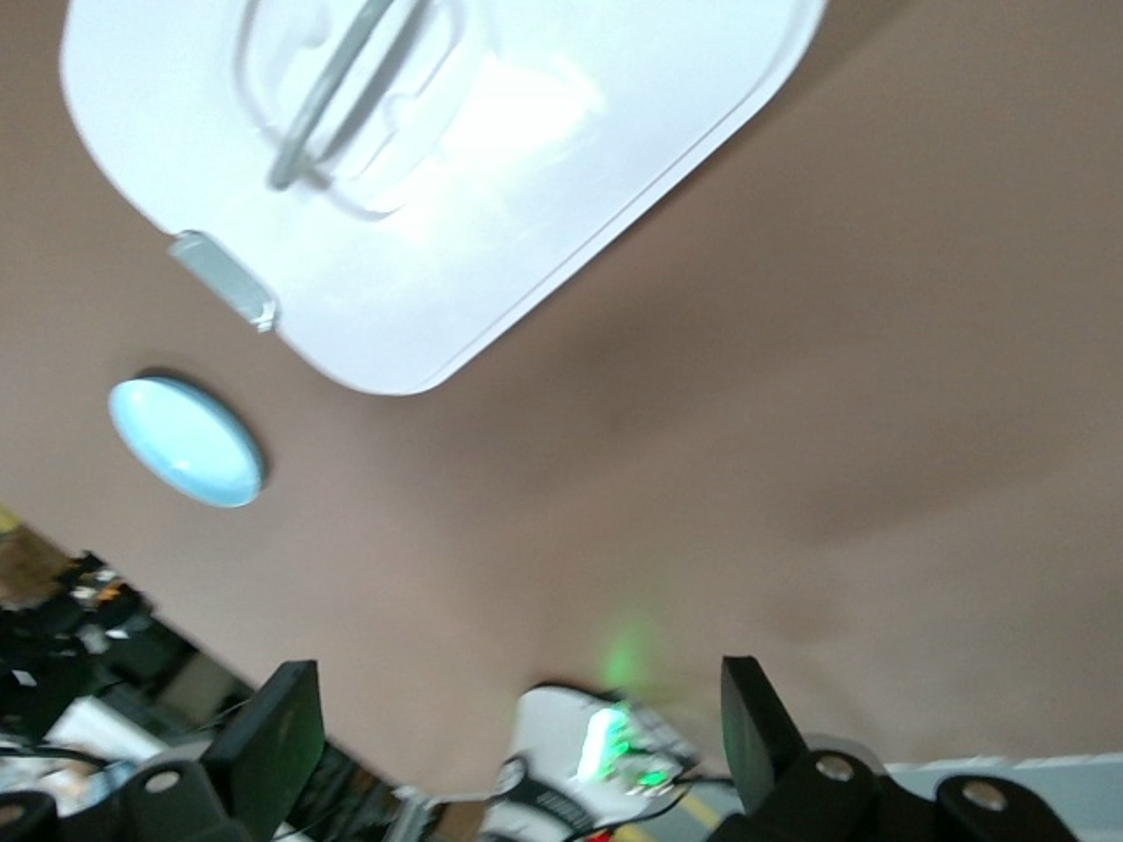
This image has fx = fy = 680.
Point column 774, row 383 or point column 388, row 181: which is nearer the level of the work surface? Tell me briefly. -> It's point column 774, row 383.
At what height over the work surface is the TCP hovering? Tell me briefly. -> I'd estimate 334 mm.
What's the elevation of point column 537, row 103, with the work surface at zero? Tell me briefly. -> Its height is 150 mm.
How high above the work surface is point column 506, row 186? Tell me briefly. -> Its height is 150 mm.
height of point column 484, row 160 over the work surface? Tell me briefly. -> It's 150 mm up.
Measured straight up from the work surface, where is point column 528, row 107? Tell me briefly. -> Its height is 150 mm.
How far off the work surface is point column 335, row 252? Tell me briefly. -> It's 151 mm up.
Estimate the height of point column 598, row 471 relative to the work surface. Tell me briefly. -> It's 0 mm up.
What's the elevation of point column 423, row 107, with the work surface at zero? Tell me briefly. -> It's 150 mm up.
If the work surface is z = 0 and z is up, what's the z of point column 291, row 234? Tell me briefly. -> Its height is 152 mm.
